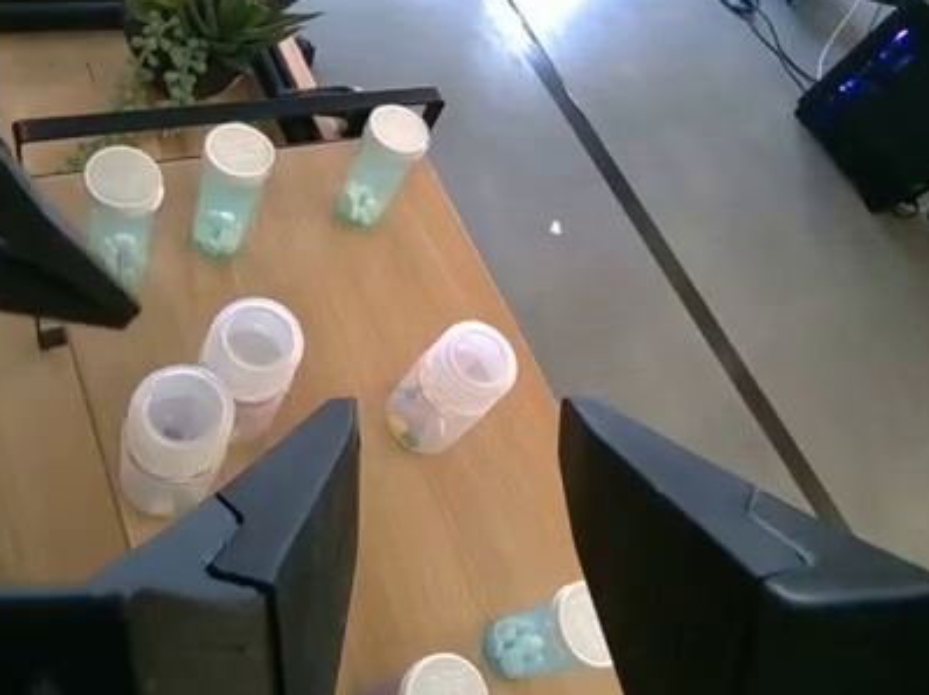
Is the light blue bottle at pixel <236, 145> broader than 0.04 meters?
No.
To put the plastic cup at pixel <122, 176> at the white cap at pixel <439, 682>, which way in the frame must it move? Answer with up or down.
Down.
Which way, right or left, should the light blue bottle at pixel <236, 145> be shifted to be centred horizontally in the image?
Right.
The plastic cup at pixel <122, 176> is the target. Which way does the white cap at pixel <439, 682> have to move in the image to reach it, right or left?
Left.
